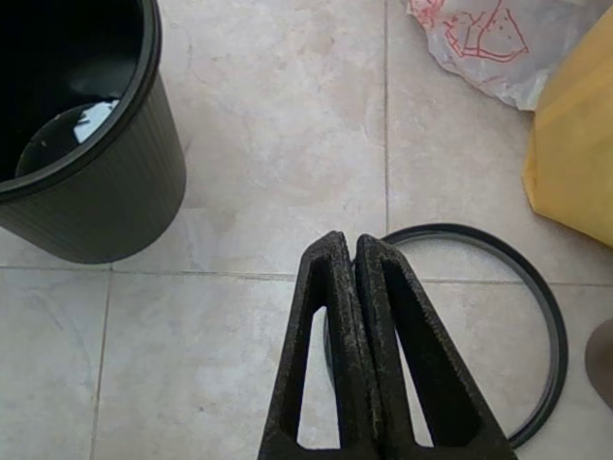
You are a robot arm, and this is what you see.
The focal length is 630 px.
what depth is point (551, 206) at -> About 66.7 centimeters
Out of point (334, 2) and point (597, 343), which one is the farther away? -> Point (334, 2)
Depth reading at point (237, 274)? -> About 68.6 centimeters
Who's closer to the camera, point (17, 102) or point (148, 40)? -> Point (148, 40)
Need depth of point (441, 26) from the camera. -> About 70.2 centimeters
